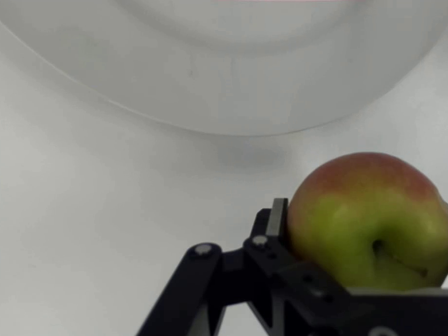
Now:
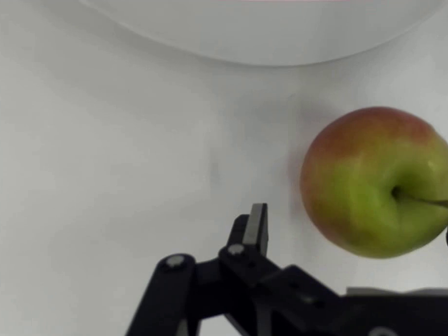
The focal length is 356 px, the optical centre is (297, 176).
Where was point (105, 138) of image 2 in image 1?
[125, 152]
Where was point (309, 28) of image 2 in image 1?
[301, 40]
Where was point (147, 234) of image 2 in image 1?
[169, 233]
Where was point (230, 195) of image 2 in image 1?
[239, 194]
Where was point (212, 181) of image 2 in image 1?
[222, 183]
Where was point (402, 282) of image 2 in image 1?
hidden
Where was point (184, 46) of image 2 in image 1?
[190, 65]
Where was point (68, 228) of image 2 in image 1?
[99, 233]
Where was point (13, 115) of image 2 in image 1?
[42, 137]
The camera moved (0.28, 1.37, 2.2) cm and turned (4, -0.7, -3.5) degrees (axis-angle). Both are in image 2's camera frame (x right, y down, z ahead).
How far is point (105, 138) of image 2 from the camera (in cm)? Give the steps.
Match in image 1: (125, 152)
Lens distortion: small
With the camera's turn undone = (125, 152) rotated by (-4, 0.7, 3.5) degrees = (132, 167)
Disparity in y = 167 - 138 = 29 px
Pixels from centre = 167 - 176 = -9 px
Depth = (focal length * move down - pixels from centre * move ahead) / disparity = (356 * 1.37 - (-9) * 2.2) / 29 = (487.72 - (-19.8)) / 29 = 507.52 / 29 = 17.5 cm
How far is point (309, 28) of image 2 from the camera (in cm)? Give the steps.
Match in image 1: (301, 40)
Lens distortion: small
With the camera's turn undone = (301, 40) rotated by (-4, 0.7, 3.5) degrees = (313, 68)
Disparity in y = 68 - 28 = 40 px
Pixels from centre = 68 - 176 = -108 px
Depth = (focal length * move down - pixels from centre * move ahead) / disparity = (356 * 1.37 - (-108) * 2.2) / 40 = (487.72 - (-237.6)) / 40 = 725.32 / 40 = 18.1 cm
